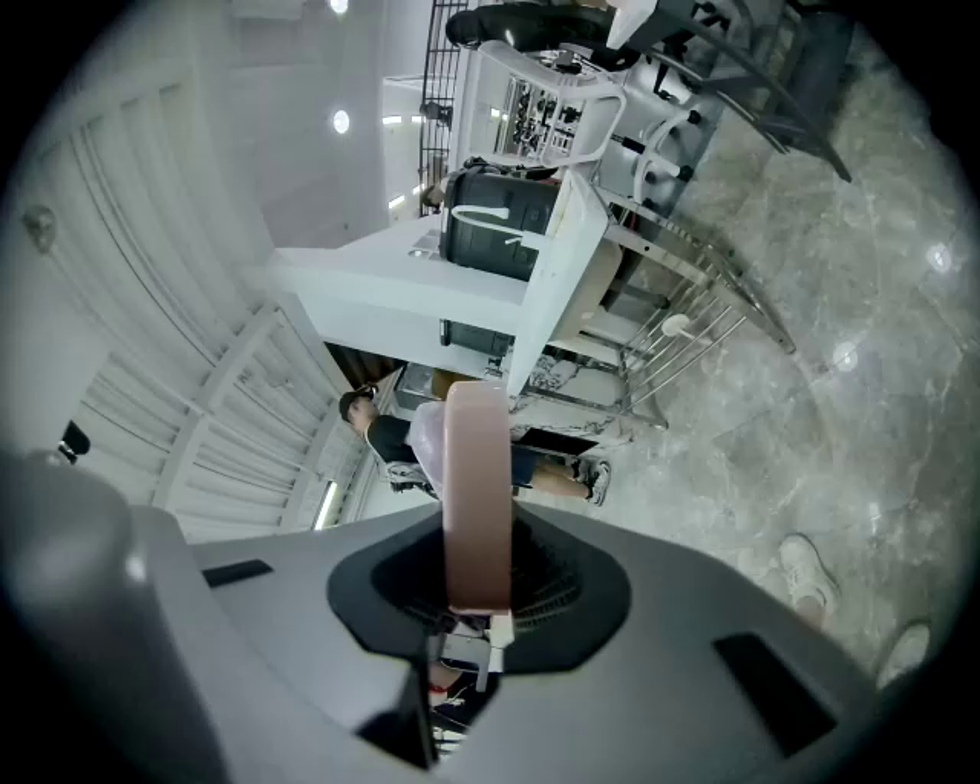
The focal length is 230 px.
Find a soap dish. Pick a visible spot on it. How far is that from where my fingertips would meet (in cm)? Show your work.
Where the fingertips would meet: pixel (476, 497), depth ≈ 10.7 cm
Soap dish: pixel (478, 458), depth ≈ 8.5 cm
Forward = object depth - fingertip depth = 8.5 - 10.7 = -2.2 cm
Right of the fingertips ≈ 0.2 cm
Down from the fingertips ≈ -2.7 cm
Distance = √(forward² + right² + down²) = √((-2.2)² + 0.2² + (-2.7)²) = 3.5 cm
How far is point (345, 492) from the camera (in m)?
3.52
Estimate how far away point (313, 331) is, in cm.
197.7
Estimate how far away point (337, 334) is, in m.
2.07
